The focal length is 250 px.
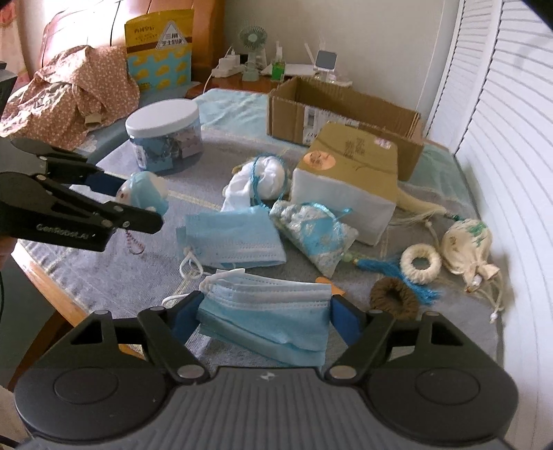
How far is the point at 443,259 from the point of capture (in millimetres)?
226

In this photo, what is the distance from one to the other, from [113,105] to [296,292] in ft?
2.82

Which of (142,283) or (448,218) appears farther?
(448,218)

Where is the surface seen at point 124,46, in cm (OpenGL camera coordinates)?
(-49.3, 65.2, -59.6)

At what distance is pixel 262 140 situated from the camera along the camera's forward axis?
370mm

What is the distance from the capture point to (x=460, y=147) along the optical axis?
41.9 centimetres

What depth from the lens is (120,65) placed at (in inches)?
24.54

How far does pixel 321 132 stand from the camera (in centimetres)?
27.2

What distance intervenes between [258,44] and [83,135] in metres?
0.62

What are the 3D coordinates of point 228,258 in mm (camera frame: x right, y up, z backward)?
(-31, -17, -200)

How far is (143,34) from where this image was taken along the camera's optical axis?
0.59m

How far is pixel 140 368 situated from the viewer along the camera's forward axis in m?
0.05

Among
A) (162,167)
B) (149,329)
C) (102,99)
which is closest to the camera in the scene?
(149,329)

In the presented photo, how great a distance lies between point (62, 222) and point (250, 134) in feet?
1.08

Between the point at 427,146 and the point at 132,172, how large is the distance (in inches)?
20.24

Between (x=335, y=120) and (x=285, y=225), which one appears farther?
(x=335, y=120)

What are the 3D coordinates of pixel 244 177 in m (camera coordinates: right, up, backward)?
(-0.024, 0.059, -0.253)

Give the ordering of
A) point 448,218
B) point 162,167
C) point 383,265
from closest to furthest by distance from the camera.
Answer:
point 383,265 → point 448,218 → point 162,167

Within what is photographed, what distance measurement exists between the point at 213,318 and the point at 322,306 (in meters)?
0.05

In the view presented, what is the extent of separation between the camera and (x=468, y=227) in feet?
0.71

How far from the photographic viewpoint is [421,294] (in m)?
0.20

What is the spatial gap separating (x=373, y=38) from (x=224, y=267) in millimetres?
1002

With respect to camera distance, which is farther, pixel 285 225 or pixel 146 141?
pixel 146 141
